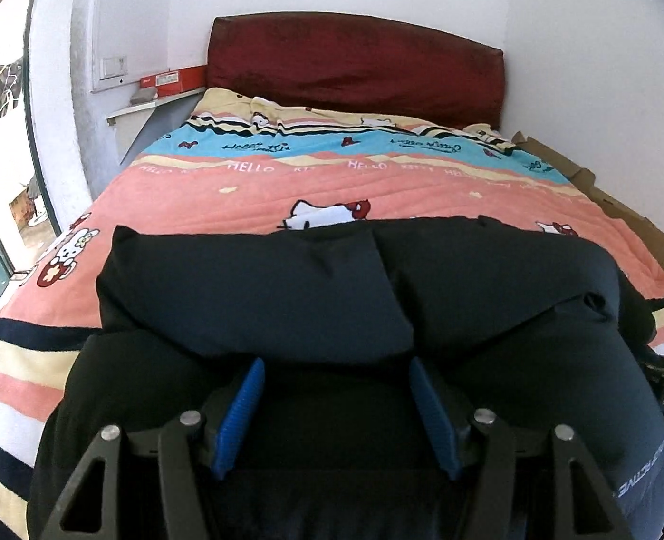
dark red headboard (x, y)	(x=356, y=63)
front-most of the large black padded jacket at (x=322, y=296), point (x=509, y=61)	large black padded jacket at (x=322, y=296)
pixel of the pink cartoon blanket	(x=246, y=201)
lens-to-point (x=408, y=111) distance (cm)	117.4
